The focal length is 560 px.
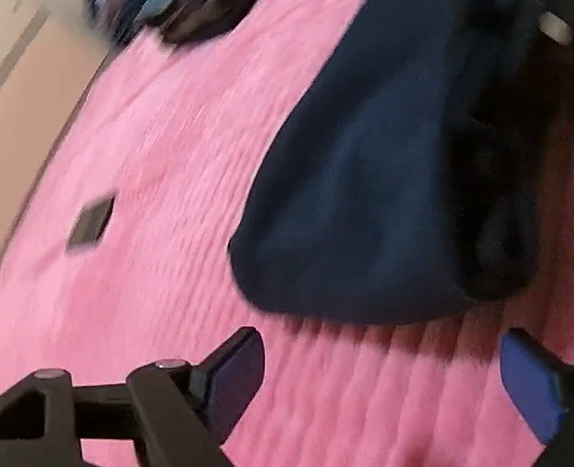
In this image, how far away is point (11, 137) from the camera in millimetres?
1805

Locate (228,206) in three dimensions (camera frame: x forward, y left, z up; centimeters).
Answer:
(39.4, 4.2, 1.9)

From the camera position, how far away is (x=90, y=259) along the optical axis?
2.163ft

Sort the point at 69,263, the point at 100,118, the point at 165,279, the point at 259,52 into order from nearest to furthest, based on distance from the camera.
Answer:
the point at 165,279, the point at 259,52, the point at 69,263, the point at 100,118

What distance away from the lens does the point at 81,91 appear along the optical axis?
193.8 centimetres

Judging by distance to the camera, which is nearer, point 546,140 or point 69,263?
point 546,140

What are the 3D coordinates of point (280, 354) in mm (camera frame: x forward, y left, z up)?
(258, 4, -57)

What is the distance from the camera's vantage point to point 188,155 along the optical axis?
1.772 ft

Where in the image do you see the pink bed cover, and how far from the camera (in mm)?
(155,265), 458 mm

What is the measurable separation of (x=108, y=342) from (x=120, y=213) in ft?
0.696

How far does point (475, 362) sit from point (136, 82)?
3.234 ft

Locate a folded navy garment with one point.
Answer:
(363, 176)

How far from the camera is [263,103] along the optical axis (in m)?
0.448

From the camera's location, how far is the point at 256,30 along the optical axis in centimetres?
56.8

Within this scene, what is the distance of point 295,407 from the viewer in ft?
0.761

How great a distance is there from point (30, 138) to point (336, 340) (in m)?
1.915

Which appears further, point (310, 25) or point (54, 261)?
point (54, 261)

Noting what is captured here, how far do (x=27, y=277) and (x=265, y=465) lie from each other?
969 millimetres

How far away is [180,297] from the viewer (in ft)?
1.270
